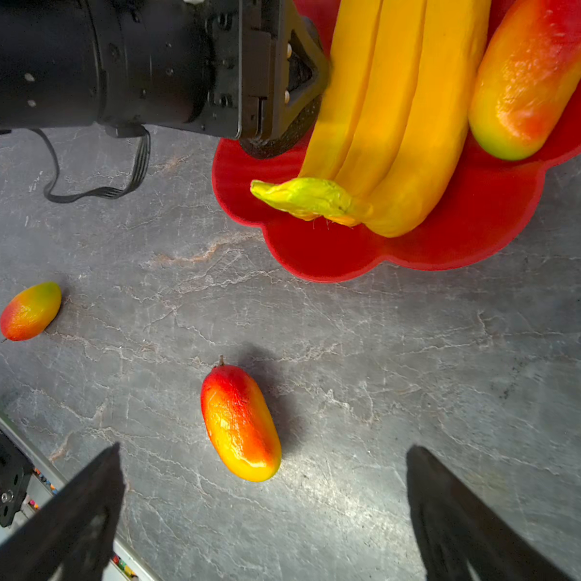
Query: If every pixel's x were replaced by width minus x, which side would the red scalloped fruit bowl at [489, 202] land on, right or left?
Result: left
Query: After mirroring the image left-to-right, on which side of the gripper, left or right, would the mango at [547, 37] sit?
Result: left
